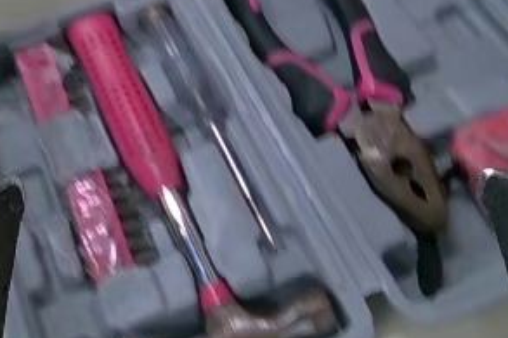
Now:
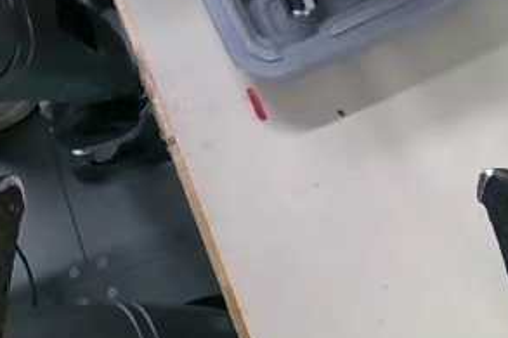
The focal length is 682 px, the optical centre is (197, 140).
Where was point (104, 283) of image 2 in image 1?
out of view
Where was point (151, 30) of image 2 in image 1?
out of view
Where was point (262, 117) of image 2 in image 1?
out of view
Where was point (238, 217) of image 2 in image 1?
out of view
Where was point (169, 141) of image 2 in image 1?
out of view
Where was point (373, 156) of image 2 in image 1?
out of view
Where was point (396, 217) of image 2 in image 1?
out of view
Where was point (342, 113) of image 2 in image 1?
out of view
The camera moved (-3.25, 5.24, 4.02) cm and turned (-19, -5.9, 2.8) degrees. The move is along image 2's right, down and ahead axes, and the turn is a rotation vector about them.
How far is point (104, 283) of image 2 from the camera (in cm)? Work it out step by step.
Match in image 1: out of view, so can't triangulate
Depth: about 91.9 cm
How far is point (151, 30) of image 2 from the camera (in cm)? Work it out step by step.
Match in image 1: out of view, so can't triangulate
Depth: about 23.1 cm
